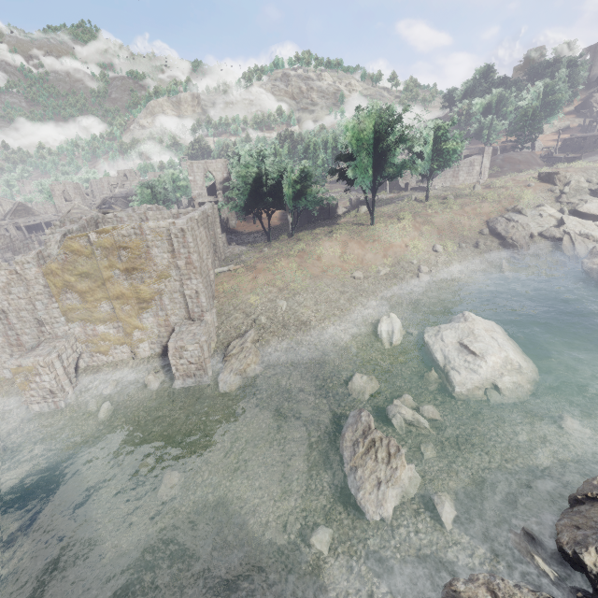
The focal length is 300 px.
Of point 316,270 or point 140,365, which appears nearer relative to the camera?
point 140,365

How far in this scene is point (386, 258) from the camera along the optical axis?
31750mm

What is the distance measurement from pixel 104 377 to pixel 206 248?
1248 cm

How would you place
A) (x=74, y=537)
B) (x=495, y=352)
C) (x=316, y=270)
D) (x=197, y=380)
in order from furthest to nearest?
(x=316, y=270) > (x=197, y=380) > (x=495, y=352) > (x=74, y=537)

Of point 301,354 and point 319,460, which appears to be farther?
point 301,354

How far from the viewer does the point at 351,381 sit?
59.4 feet

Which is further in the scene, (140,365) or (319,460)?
(140,365)

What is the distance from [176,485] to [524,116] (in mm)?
77285

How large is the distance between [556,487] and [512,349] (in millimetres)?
8313

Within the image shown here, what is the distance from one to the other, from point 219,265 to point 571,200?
41.5 m

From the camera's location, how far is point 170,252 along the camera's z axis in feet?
66.4

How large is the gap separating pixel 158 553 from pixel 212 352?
471 inches

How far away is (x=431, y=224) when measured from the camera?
113 feet

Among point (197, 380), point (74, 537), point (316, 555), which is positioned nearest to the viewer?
point (316, 555)

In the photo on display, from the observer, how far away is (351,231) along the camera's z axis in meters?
33.8

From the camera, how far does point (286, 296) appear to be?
26344 mm

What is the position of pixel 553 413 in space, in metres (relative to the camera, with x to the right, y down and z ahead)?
(13.00, 5.84, 15.27)

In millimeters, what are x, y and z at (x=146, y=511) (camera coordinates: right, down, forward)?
(-6842, 9520, 13391)

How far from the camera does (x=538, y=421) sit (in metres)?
14.9

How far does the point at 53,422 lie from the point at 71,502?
6.33m

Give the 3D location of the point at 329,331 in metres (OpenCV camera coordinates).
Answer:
(2.33, 2.47, 22.92)

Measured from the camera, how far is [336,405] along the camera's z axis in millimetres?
17047

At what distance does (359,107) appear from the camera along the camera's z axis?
28.5 m
